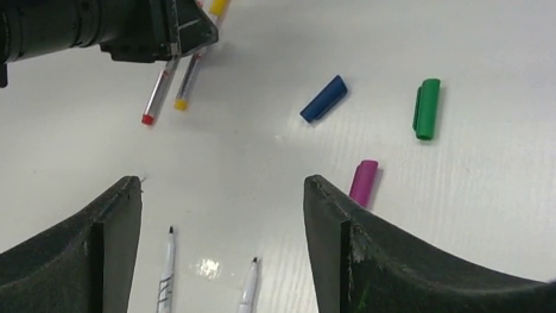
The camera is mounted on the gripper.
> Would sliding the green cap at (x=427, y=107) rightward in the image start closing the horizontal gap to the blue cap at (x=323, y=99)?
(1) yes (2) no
2
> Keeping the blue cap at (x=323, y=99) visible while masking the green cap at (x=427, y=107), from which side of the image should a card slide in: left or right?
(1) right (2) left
1
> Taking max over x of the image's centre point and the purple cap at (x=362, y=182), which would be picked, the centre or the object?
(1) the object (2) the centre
1
